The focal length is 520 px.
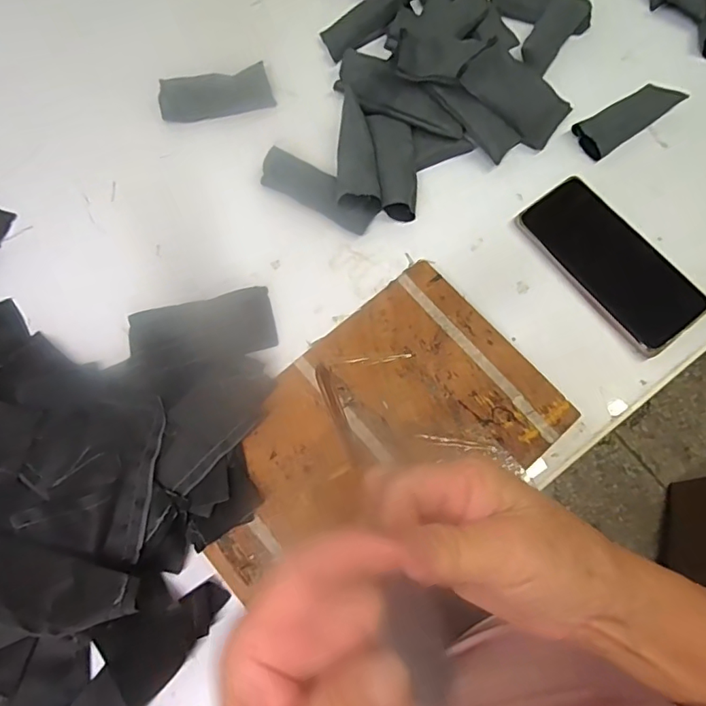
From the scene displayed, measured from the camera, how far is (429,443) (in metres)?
0.385

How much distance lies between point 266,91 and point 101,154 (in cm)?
16.6

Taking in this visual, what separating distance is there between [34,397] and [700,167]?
23.91 inches

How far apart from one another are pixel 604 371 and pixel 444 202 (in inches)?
7.87

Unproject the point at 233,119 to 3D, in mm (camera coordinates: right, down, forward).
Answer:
(-111, -219, 491)

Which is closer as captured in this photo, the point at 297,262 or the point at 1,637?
the point at 1,637

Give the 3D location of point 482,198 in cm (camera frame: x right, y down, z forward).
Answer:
(11.7, -13.9, 46.4)

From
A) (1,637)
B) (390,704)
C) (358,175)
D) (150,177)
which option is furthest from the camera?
(150,177)

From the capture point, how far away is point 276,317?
1.407 ft

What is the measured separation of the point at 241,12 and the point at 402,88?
22.1 centimetres

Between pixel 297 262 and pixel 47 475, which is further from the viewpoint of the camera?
pixel 297 262

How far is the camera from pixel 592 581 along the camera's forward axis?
204 millimetres

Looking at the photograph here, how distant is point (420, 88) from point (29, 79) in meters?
0.393

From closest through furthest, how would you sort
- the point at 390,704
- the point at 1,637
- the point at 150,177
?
the point at 390,704, the point at 1,637, the point at 150,177

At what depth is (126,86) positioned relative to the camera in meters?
0.520

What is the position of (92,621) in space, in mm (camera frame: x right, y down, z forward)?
(-165, 171, 337)

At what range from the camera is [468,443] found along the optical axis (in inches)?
15.13

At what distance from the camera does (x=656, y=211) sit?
1.493ft

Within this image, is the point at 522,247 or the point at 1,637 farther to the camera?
the point at 522,247

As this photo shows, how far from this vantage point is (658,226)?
45.1 centimetres

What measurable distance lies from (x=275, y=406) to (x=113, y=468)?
0.119m

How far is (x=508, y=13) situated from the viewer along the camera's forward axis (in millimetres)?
515

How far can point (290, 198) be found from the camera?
462 mm
